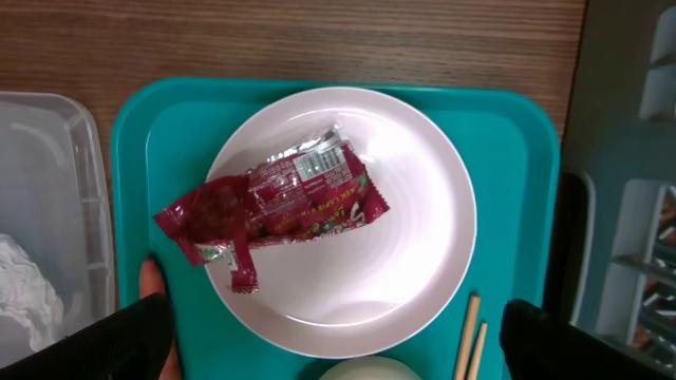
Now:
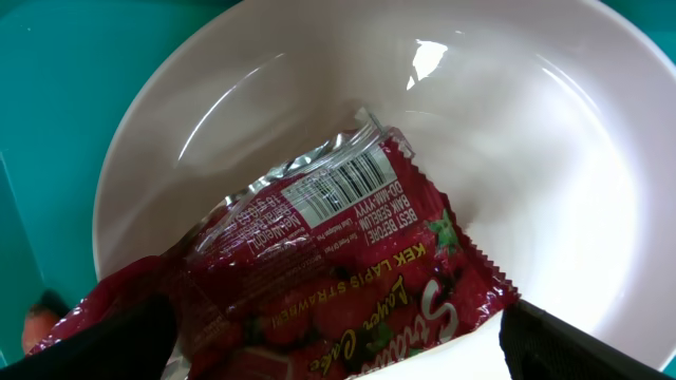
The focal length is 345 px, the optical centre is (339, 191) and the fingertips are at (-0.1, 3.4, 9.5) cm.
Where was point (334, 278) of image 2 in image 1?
[310, 206]
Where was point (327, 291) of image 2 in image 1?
[305, 211]
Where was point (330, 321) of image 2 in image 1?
[307, 221]
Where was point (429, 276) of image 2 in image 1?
[354, 201]
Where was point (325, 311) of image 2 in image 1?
[304, 218]
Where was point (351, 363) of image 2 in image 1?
[315, 233]
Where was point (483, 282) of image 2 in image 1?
[377, 203]
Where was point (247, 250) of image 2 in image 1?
[269, 188]
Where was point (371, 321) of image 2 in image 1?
[326, 220]
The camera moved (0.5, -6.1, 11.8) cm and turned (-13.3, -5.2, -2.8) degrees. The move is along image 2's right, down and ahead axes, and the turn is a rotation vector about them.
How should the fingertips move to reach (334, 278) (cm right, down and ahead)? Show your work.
Match in image 1: (310, 206)
Lens distortion: small
With the camera's turn undone = (310, 206) rotated by (13.3, 5.2, 2.8) degrees = (343, 124)
Disparity in y = 124 − 278 = -154 px
Pixels from centre = 124 − 191 = -67 px
Depth = (focal length × move down − pixels from centre × move ahead) / disparity = (345 × (-6.1) − (-67) × 11.8) / (-154) = (-2104.5 − (-790.6)) / (-154) = -1313.9 / (-154) = 8.5 cm
Right of the camera = (x − centre x) × depth / focal length = (334 − 339) × 8.5 / 345 = -0.1 cm
Down from the camera = (y − centre y) × depth / focal length = (278 − 191) × 8.5 / 345 = 2.1 cm
From the fingertips = (right, down, depth) − fingertips = (-0.1, 2.1, 8.5) − (-0.1, 3.4, 9.5) = (0.0, -1.3, -1.0) cm
Between the fingers? maybe
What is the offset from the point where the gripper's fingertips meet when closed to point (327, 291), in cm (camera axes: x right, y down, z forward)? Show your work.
Match in image 1: (305, 211)
Lens distortion: small
With the camera's turn undone = (305, 211) rotated by (13.3, 5.2, 2.8) degrees = (337, 129)
Disparity in y = 129 − 291 = -162 px
Pixels from centre = 129 − 191 = -62 px
Depth = (focal length × move down − pixels from centre × move ahead) / disparity = (345 × (-6.1) − (-62) × 11.8) / (-162) = (-2104.5 − (-731.6)) / (-162) = -1372.9 / (-162) = 8.5 cm
Right of the camera = (x − centre x) × depth / focal length = (327 − 339) × 8.5 / 345 = -0.3 cm
Down from the camera = (y − centre y) × depth / focal length = (291 − 191) × 8.5 / 345 = 2.5 cm
From the fingertips = (right, down, depth) − fingertips = (-0.3, 2.5, 8.5) − (-0.1, 3.4, 9.5) = (-0.2, -0.9, -1.0) cm
Between the fingers? maybe
